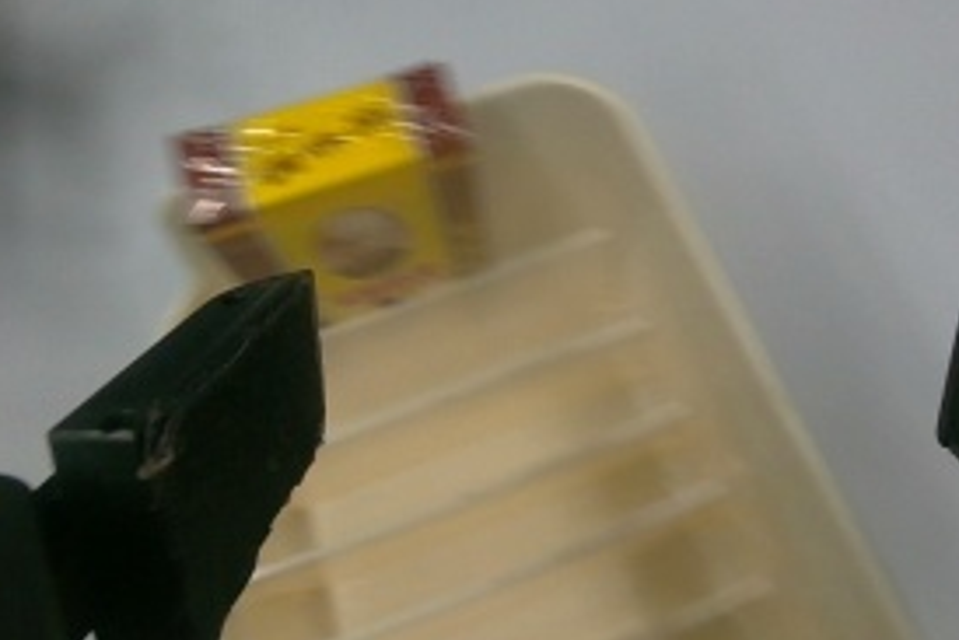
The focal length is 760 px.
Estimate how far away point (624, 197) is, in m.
0.21
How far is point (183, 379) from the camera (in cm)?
6.8
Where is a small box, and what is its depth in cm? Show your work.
Location: (330, 180)
Edge pixels: (207, 242), (470, 167)
Size in the image = √((470 − 207)² + (242 − 167)²) = 273 px
Actual size ≈ 5.6 cm
Distance from the camera = focal length × actual size / size in the image = 760 × 5.6 / 273 = 15.6 cm
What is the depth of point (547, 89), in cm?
20.5
